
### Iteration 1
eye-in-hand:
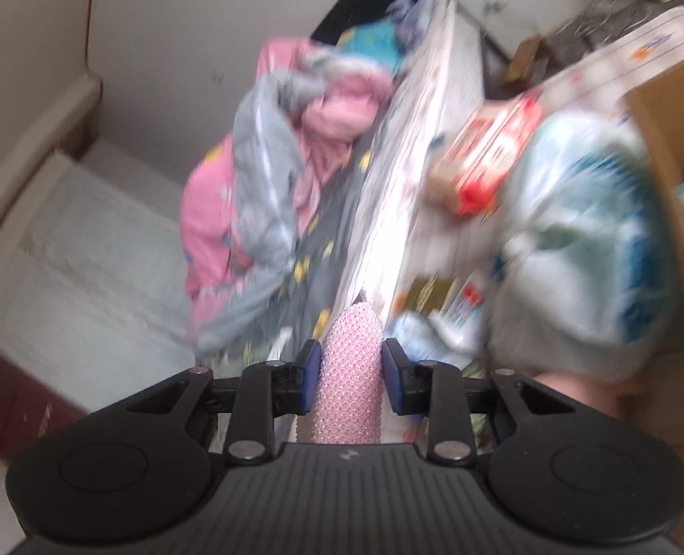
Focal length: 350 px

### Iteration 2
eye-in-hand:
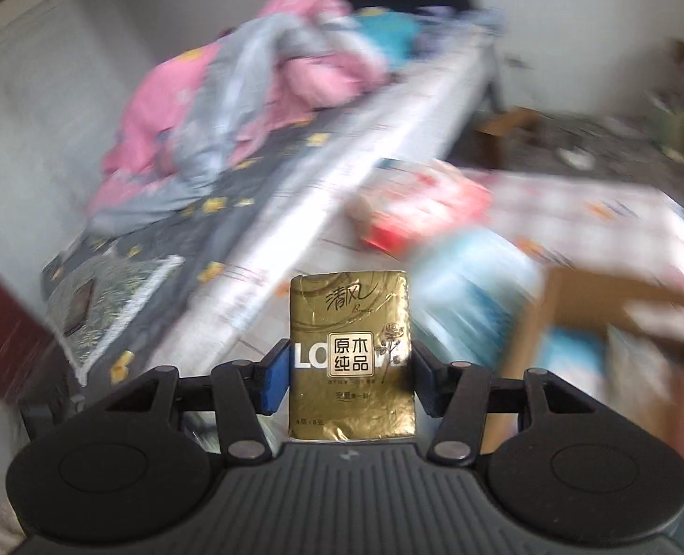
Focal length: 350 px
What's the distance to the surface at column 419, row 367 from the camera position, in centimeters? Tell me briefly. Roughly 10.7 centimetres from the viewpoint.
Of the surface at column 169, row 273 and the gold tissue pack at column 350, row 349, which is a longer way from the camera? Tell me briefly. The surface at column 169, row 273 is deeper.
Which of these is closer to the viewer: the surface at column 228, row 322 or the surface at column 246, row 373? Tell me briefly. The nearer one is the surface at column 246, row 373.
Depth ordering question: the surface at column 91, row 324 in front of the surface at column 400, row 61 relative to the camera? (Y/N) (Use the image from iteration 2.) Y
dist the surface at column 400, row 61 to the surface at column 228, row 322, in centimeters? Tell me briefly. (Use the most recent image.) Roughly 117.2 centimetres.
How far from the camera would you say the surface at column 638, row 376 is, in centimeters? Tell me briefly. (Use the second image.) Looks like 22.7 centimetres.
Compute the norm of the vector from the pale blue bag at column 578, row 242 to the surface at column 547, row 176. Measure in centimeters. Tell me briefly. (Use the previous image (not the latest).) 7.0 centimetres or so.
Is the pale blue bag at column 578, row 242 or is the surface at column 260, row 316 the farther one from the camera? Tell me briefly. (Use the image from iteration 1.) I think the surface at column 260, row 316.
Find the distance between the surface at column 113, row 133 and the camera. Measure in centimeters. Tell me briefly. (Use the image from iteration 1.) About 299.7 centimetres from the camera.
